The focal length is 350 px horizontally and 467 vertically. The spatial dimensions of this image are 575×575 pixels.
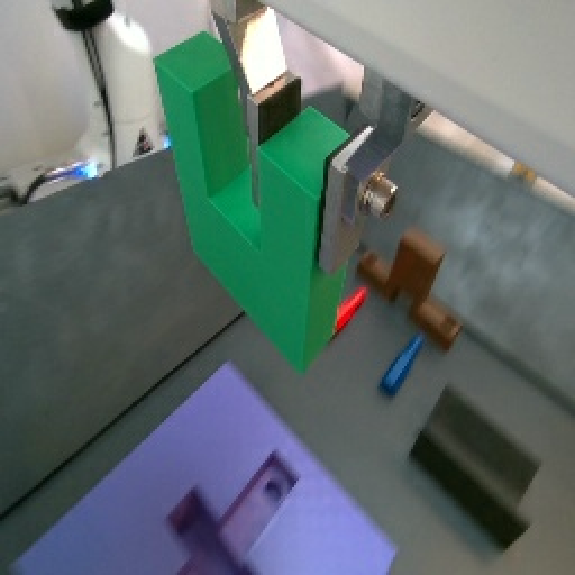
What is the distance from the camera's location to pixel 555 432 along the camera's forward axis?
0.48 metres

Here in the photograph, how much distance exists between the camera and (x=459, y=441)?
448mm

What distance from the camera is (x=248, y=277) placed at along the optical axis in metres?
0.19

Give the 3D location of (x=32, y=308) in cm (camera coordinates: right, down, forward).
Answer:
(-26.5, 1.5, 37.1)

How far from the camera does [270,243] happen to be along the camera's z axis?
0.16 metres

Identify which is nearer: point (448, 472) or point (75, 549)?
point (75, 549)

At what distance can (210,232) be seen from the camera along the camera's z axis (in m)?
0.20

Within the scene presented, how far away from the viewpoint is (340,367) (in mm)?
509

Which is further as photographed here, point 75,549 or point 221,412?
point 221,412

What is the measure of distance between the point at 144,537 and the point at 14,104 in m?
0.71

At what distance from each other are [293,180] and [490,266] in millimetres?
569

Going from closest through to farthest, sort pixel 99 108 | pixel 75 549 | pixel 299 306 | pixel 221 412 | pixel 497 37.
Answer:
pixel 497 37 → pixel 299 306 → pixel 75 549 → pixel 221 412 → pixel 99 108

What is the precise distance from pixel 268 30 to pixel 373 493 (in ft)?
1.28

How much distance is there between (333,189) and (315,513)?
286 mm

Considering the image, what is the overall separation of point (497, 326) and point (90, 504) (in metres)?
0.59

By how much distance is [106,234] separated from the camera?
1.390ft

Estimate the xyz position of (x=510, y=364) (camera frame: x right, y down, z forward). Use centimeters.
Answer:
(36.3, 8.9, 54.9)

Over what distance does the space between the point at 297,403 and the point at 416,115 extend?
1.302ft

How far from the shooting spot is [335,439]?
44.1cm

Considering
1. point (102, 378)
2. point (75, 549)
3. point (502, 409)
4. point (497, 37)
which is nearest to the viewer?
point (497, 37)

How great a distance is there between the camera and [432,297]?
0.61 m

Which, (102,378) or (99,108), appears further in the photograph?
(99,108)

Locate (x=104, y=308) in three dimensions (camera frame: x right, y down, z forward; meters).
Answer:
(-0.210, 0.017, 0.417)
